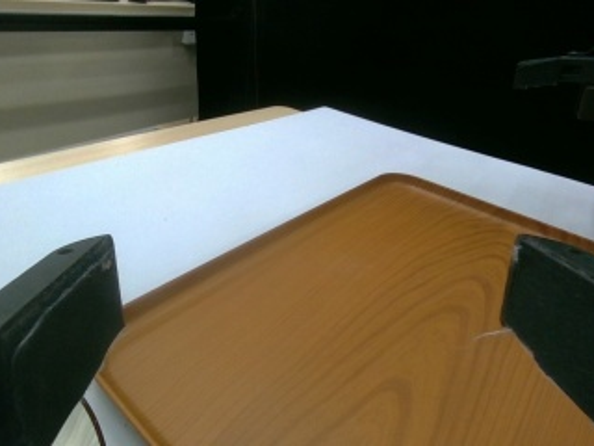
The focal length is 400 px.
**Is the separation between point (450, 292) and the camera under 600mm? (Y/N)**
Y.

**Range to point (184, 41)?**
1719mm.

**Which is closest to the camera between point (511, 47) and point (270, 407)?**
Point (270, 407).

